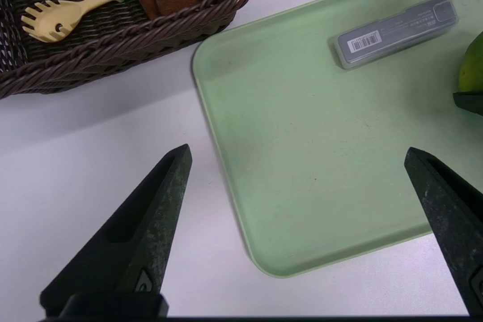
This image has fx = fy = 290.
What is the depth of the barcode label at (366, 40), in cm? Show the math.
Actual span ~ 3.4 cm
Opposite edges: (349, 47), (380, 35)
Span in pixels = sqrt((380 - 349)**2 + (47 - 35)**2) = 33 px
Depth = focal length * actual span / span in pixels = 290 * 3.4 / 33 = 29.9 cm
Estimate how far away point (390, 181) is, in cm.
30.4
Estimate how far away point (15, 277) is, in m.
0.322
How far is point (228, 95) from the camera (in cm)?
31.9
